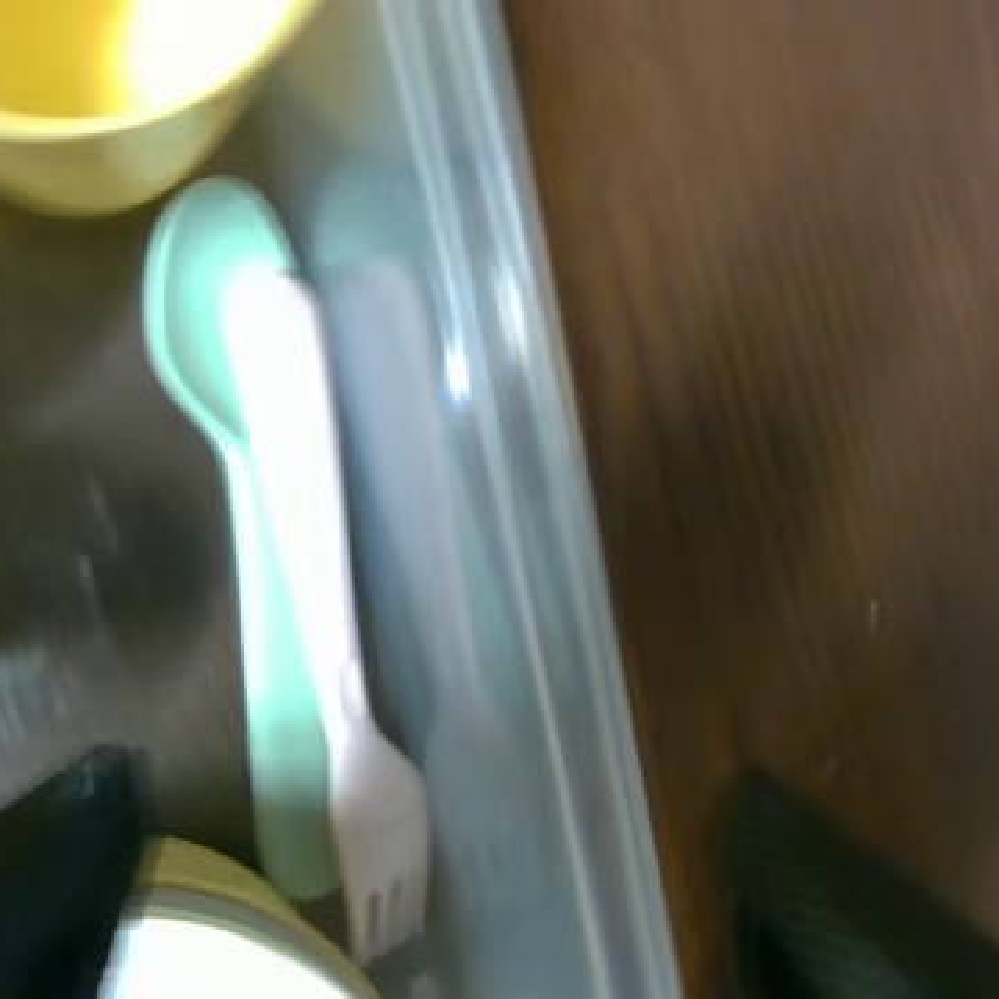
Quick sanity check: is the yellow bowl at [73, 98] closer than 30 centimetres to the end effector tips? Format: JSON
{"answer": true}

